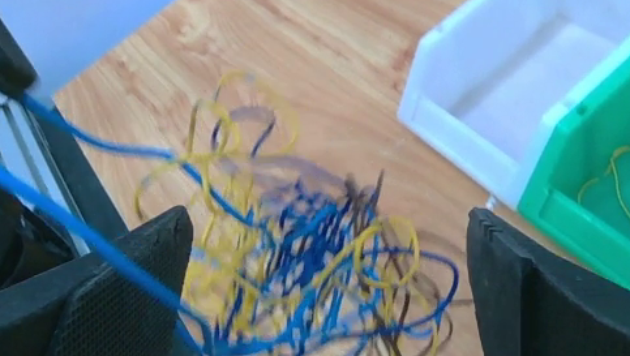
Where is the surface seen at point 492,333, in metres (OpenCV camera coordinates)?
(0.039, 0.034, 0.121)

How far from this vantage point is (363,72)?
0.508 meters

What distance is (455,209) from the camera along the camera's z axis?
40.2 cm

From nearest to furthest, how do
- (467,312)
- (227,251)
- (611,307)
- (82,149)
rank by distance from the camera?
1. (611,307)
2. (467,312)
3. (227,251)
4. (82,149)

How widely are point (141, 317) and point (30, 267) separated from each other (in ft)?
1.246

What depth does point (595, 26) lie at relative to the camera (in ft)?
1.399

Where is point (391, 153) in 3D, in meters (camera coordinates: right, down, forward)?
(0.063, -0.020, 0.449)

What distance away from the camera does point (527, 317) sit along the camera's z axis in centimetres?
9.7

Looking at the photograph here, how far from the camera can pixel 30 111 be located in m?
0.703

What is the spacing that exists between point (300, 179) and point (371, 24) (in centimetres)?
17.8

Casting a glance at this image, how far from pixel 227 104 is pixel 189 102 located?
4.7cm

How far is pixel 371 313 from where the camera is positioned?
385 millimetres

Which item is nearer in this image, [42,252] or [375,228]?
[375,228]

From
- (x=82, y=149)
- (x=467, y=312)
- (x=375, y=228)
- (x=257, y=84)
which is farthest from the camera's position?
(x=82, y=149)

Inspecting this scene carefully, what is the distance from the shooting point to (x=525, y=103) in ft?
1.388

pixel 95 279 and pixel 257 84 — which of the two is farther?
pixel 257 84

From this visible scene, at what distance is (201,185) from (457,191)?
228 millimetres

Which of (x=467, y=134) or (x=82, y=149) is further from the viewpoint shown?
(x=82, y=149)

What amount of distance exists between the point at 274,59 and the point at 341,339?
0.970 ft

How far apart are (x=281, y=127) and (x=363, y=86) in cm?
8.3

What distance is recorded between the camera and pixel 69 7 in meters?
0.672

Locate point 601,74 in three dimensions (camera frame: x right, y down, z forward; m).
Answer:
(0.173, -0.062, 0.322)

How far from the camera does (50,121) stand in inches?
26.07
